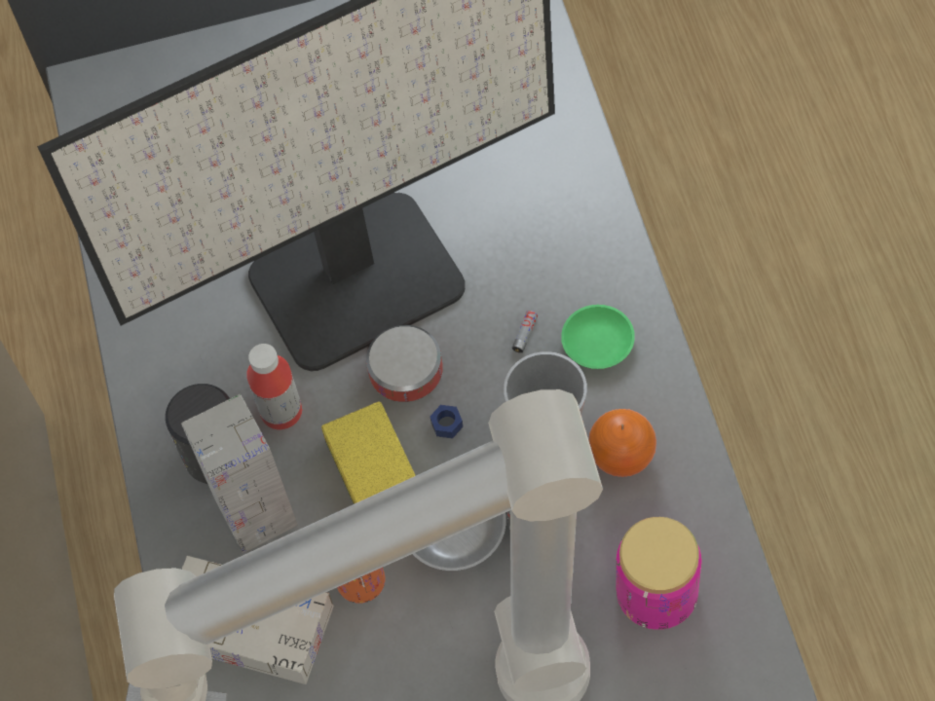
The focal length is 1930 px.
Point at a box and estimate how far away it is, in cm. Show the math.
Position in the image: (241, 472)
Opposite edges: (210, 488), (273, 457)
Size in the image = √((273 - 210)² + (488 - 457)²) = 70 px
Physical size ≈ 7.1 cm
Depth = focal length × physical size / size in the image = 1930 × 7.1 / 70 = 195.8 cm
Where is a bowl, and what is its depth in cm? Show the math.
Position in the image: (598, 336)
Opposite edges: (561, 336), (634, 336)
Size in the image = 634 - 561 = 73 px
Physical size ≈ 8.3 cm
Depth = focal length × physical size / size in the image = 1930 × 8.3 / 73 = 219.4 cm
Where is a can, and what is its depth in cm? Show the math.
Position in the image: (404, 363)
Opposite edges: (396, 326), (412, 400)
Size in the image = √((412 - 396)² + (400 - 326)²) = 76 px
Physical size ≈ 8.9 cm
Depth = focal length × physical size / size in the image = 1930 × 8.9 / 76 = 226.0 cm
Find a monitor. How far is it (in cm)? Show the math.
Position in the image: (307, 166)
Opposite edges: (105, 292), (554, 83)
Size in the image = √((554 - 105)² + (292 - 83)²) = 495 px
Physical size ≈ 54.0 cm
Depth = focal length × physical size / size in the image = 1930 × 54.0 / 495 = 210.5 cm
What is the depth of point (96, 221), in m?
1.922
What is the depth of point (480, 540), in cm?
209.6
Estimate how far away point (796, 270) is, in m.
3.261
